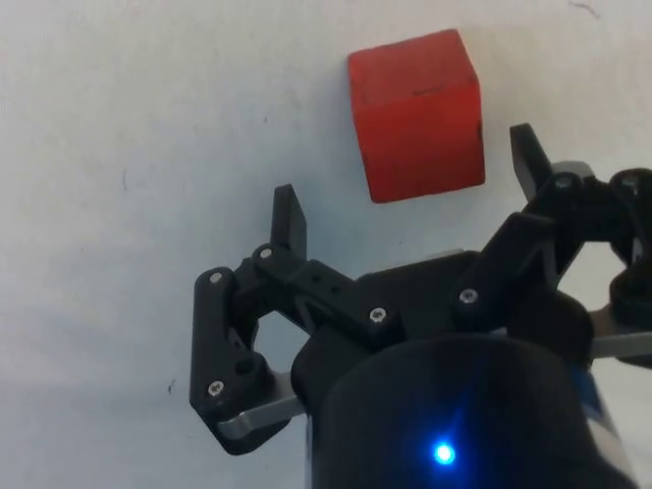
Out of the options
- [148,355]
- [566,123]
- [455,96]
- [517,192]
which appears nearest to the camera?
[455,96]

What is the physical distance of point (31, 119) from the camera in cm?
29.4

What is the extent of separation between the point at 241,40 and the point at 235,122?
1.59 inches

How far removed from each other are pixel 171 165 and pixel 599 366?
0.315m

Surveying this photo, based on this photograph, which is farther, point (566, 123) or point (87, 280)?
point (87, 280)

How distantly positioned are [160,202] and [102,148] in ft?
0.131

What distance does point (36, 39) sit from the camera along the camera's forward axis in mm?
268

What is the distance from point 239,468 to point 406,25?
15.06 inches

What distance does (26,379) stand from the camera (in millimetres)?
425

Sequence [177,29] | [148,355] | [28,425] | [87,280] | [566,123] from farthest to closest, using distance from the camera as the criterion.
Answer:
[28,425], [148,355], [87,280], [566,123], [177,29]

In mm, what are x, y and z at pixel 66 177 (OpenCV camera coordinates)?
(-132, -39, 316)

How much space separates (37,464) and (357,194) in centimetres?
36.3

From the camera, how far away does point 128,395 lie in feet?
1.447

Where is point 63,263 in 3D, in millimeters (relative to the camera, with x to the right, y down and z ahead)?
(-150, 4, 355)

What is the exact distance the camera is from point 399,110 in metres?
0.237

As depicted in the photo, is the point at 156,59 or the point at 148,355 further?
the point at 148,355

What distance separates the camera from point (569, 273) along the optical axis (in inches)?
14.60

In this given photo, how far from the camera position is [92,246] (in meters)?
0.346

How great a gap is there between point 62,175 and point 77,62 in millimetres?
64

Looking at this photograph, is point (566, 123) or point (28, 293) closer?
point (566, 123)

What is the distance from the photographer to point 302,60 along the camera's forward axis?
27.7 centimetres

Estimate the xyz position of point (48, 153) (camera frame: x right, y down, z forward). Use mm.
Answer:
(-137, -50, 306)

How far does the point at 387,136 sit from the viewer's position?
244mm
